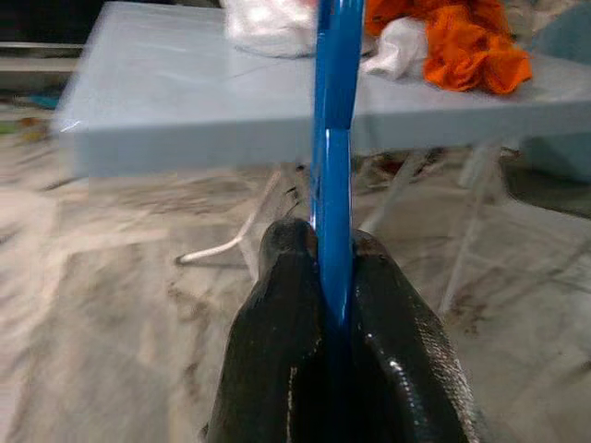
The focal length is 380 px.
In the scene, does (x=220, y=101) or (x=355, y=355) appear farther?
(x=220, y=101)

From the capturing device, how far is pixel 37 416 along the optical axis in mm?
802

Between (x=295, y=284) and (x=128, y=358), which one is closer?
(x=295, y=284)

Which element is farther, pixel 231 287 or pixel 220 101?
pixel 231 287

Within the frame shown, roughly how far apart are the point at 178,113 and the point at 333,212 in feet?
0.816

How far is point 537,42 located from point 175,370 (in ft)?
4.095

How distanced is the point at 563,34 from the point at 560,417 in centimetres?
94.1

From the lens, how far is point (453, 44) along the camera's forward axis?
1.320ft

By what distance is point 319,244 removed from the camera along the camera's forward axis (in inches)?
3.00

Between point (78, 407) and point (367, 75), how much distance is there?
897 millimetres

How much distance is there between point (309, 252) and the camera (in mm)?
77

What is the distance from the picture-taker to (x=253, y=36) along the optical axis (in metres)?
0.459

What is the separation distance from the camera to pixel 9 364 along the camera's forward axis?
2.906ft

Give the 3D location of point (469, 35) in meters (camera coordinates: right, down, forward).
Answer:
(0.183, -0.199, 0.402)

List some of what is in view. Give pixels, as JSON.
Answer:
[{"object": "hanger", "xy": [334, 138]}]

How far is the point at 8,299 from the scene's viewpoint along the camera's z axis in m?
1.026

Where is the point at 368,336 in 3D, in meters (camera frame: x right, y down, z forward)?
(0.011, 0.019, 0.060)

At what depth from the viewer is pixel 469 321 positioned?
1.103 meters
